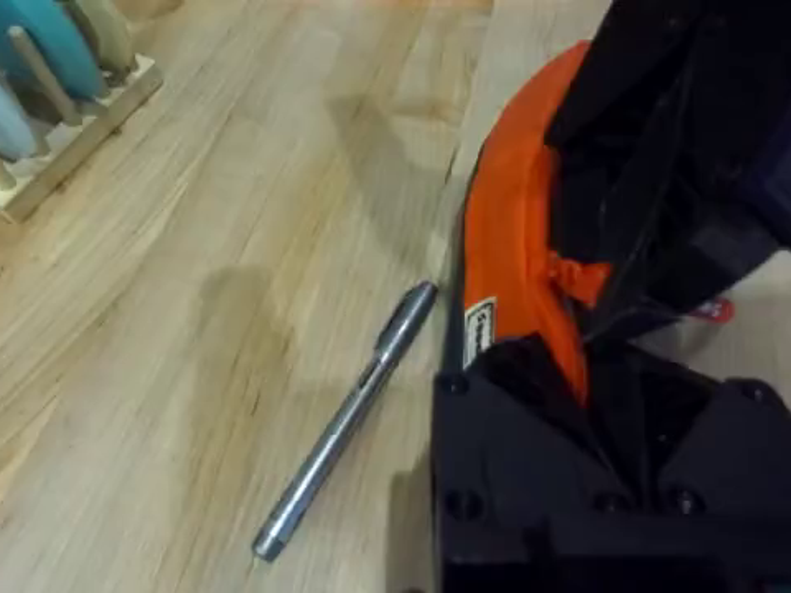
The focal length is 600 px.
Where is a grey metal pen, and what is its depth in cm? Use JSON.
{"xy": [416, 305], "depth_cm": 28.7}
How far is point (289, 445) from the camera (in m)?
0.257
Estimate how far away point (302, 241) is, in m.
0.315
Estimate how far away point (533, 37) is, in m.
0.420
